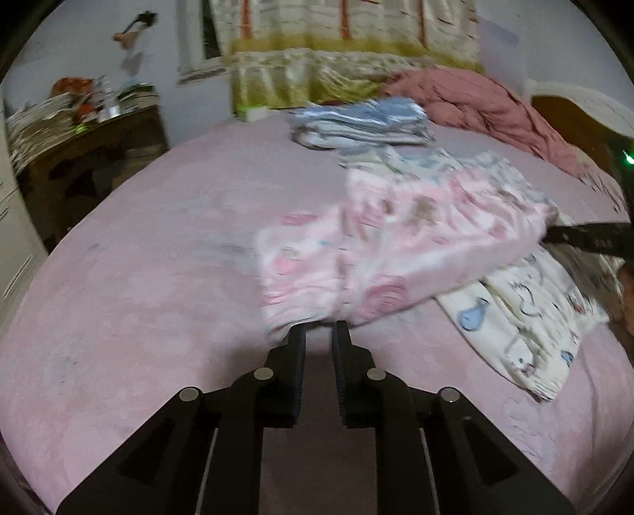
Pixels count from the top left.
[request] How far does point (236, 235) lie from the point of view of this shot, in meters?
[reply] 0.212 m
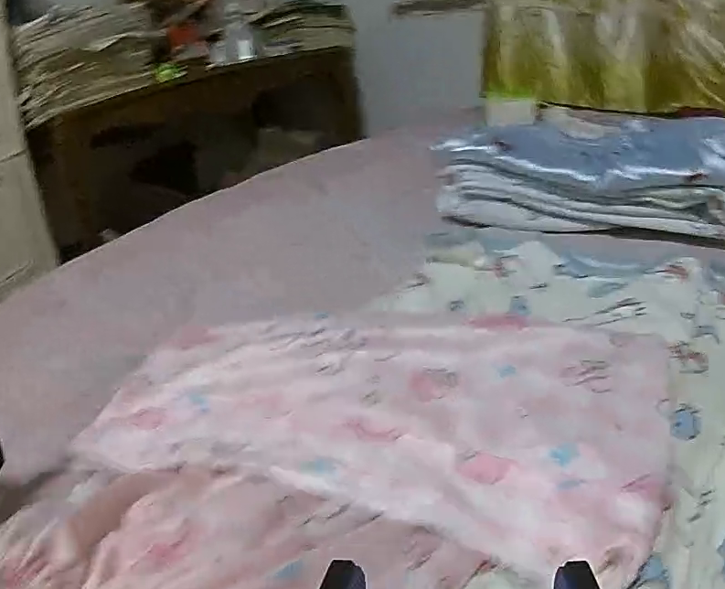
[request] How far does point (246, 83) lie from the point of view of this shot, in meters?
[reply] 1.342 m
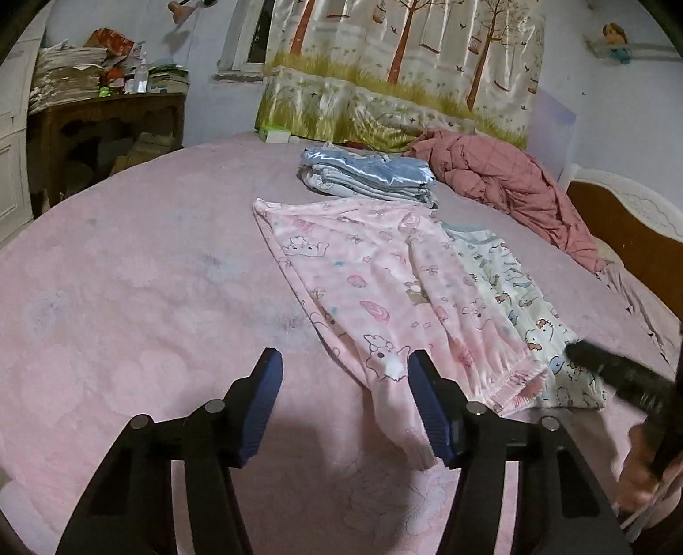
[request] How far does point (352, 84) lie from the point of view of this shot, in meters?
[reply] 1.031 m
